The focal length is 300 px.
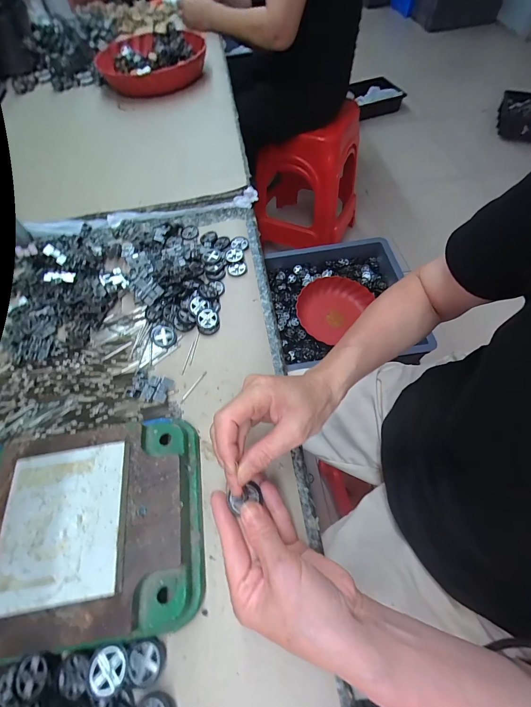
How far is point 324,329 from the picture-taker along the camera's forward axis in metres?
0.900

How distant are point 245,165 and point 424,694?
2.087 feet

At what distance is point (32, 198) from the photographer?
88.3cm

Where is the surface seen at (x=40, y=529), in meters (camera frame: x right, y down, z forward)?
(-0.174, 0.136, 0.232)

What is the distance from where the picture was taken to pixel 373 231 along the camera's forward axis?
1.715 metres

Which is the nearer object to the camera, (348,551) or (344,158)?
(348,551)

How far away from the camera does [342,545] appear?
0.424 meters

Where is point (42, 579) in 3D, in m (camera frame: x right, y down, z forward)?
(-0.161, 0.163, 0.217)

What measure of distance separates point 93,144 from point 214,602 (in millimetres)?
1008

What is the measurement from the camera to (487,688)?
189mm

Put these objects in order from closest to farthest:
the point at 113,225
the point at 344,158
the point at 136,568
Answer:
1. the point at 136,568
2. the point at 113,225
3. the point at 344,158

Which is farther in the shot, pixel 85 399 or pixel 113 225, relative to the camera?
pixel 113 225

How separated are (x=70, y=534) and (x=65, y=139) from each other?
95.5 cm

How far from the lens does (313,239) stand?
4.092ft

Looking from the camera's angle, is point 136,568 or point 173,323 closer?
point 136,568

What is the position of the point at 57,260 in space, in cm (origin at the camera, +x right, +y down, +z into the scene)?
(-29.5, -13.2, 42.7)

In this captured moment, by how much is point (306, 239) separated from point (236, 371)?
103.5 cm

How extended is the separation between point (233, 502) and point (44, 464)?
16.5 centimetres

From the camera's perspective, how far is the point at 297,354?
0.844m

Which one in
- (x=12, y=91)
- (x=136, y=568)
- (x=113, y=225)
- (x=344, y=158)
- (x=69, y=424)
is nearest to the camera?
(x=136, y=568)

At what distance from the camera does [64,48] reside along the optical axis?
0.699 metres

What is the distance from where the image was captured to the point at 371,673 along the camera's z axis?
0.589 feet

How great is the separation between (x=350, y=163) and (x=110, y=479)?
134.1 centimetres
